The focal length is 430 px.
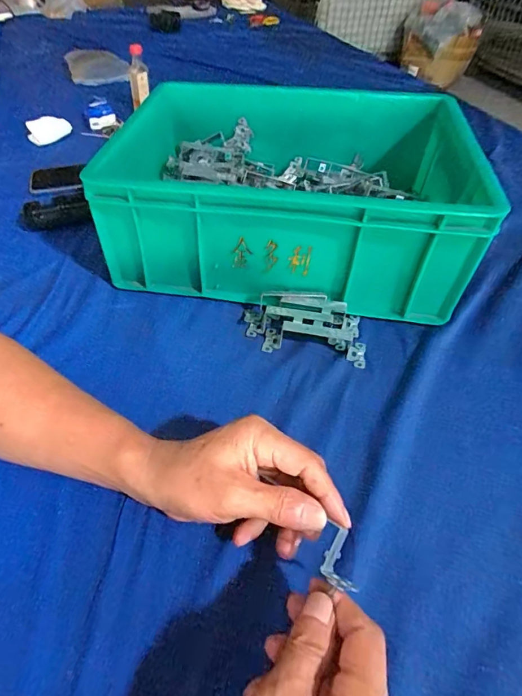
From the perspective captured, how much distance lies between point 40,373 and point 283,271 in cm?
26.1

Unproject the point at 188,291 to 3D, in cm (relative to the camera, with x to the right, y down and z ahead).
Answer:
(-8.7, -7.1, 49.7)

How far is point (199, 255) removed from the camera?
46.4 centimetres

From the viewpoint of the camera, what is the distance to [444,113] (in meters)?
0.541

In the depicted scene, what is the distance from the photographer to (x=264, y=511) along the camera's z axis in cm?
28.1

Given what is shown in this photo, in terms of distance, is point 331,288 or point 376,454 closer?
point 376,454

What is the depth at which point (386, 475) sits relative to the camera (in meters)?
0.382

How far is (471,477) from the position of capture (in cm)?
38.5

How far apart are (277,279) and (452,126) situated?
300mm

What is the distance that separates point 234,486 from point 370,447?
0.548 feet

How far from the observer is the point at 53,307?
0.490 metres

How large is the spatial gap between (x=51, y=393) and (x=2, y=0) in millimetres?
1891

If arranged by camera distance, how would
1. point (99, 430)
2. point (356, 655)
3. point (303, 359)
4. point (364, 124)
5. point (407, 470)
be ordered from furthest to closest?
point (364, 124)
point (303, 359)
point (407, 470)
point (99, 430)
point (356, 655)

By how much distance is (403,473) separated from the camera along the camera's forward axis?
385mm

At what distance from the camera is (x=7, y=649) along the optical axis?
312mm

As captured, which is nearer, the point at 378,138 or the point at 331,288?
the point at 331,288

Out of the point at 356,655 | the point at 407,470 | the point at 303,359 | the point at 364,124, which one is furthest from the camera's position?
the point at 364,124

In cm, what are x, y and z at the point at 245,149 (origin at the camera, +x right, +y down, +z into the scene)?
(-2.4, -30.1, 61.9)

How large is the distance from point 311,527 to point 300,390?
6.71 inches

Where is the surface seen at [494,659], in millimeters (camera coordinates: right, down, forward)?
(148, 197, 303)

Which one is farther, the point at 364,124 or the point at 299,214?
the point at 364,124

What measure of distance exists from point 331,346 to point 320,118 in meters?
0.350

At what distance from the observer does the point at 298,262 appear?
0.448 m
